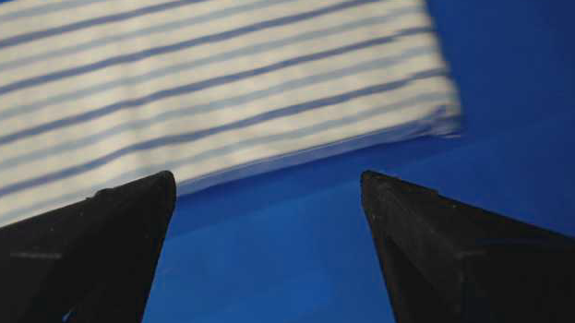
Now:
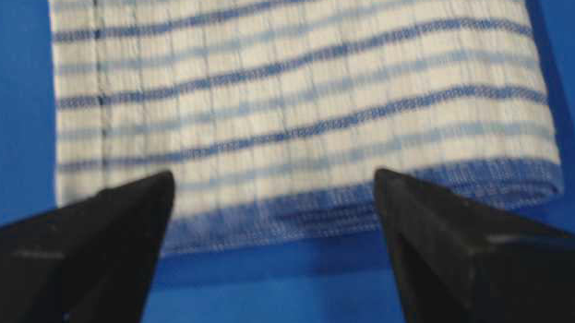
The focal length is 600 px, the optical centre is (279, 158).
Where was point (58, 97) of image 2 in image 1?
out of view
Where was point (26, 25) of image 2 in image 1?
out of view
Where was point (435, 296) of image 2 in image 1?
on the gripper
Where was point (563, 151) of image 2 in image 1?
hidden
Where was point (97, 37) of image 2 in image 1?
out of view
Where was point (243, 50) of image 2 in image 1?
out of view
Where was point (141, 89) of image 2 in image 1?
out of view
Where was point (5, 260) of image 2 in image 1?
on the gripper
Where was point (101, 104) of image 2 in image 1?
out of view
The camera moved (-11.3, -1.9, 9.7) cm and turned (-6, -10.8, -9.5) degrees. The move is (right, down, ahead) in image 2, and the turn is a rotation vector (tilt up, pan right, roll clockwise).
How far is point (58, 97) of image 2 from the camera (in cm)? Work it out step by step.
Match in image 1: out of view, so can't triangulate
Estimated depth ≈ 22.2 cm
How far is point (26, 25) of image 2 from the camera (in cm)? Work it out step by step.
Match in image 1: out of view, so can't triangulate
Estimated depth ≈ 24.8 cm
